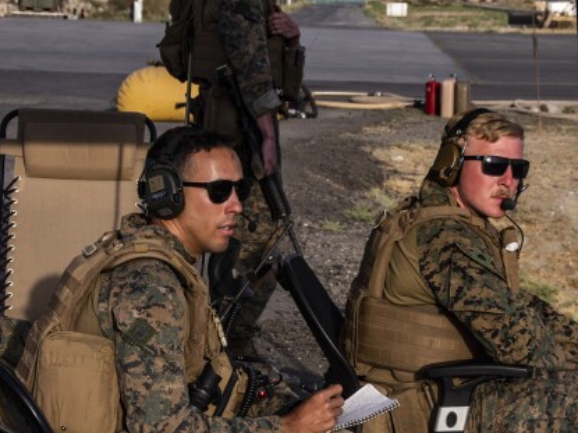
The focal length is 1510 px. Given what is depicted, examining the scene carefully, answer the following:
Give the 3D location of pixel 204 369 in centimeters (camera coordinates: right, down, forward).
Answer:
(-24, 44, 430)

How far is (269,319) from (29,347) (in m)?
4.58

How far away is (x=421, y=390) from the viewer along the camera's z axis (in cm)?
478

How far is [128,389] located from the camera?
3743 millimetres

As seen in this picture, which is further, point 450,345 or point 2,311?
point 2,311

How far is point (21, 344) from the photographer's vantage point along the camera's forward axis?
515 cm

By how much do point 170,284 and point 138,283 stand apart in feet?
0.28

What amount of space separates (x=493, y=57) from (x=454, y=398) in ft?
101

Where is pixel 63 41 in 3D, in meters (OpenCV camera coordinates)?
(-5.06, -3.93, 34.28)

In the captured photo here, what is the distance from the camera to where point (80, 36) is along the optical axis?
1427 inches

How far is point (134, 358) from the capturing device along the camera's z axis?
3739 mm

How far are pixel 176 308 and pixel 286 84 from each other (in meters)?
3.39

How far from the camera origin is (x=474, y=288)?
4644 mm

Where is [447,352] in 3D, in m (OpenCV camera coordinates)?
(0.51, 0.44, 4.78)

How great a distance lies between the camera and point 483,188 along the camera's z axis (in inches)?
189

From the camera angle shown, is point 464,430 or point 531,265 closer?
point 464,430

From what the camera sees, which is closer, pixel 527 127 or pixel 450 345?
pixel 450 345

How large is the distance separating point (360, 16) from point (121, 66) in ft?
139

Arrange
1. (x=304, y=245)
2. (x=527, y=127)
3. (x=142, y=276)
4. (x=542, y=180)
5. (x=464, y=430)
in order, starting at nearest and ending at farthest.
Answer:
1. (x=142, y=276)
2. (x=464, y=430)
3. (x=304, y=245)
4. (x=542, y=180)
5. (x=527, y=127)

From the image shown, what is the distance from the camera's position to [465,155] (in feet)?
15.7

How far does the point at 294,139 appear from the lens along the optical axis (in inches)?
668

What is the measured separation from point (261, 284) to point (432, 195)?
2174 millimetres

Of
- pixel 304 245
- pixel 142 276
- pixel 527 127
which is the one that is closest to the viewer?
pixel 142 276
